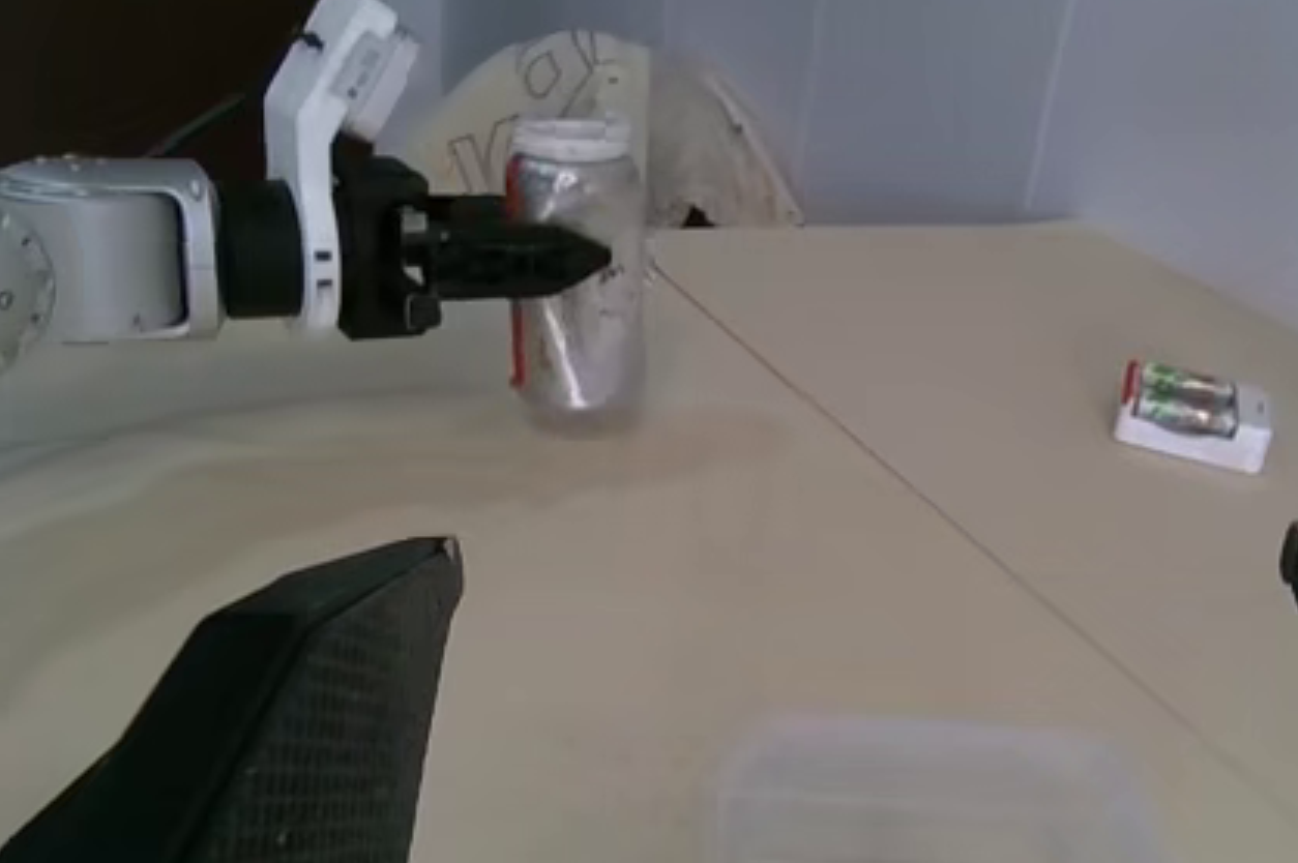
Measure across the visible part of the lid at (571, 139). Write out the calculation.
Actual span ~ 4.4 cm
Opposite edges: (513, 142), (628, 138)
Span in the image = sqrt((628 - 513)**2 + (142 - 138)**2) = 115 px
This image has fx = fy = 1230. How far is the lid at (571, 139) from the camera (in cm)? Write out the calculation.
Distance = focal length * actual span / span in the image = 1230 * 4.4 / 115 = 47.1 cm
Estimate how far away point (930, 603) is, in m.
0.448
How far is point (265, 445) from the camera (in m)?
0.479
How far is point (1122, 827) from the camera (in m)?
0.333
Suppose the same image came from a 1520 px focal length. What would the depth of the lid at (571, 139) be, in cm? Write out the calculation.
Distance = focal length * actual span / span in the image = 1520 * 4.4 / 115 = 58.2 cm
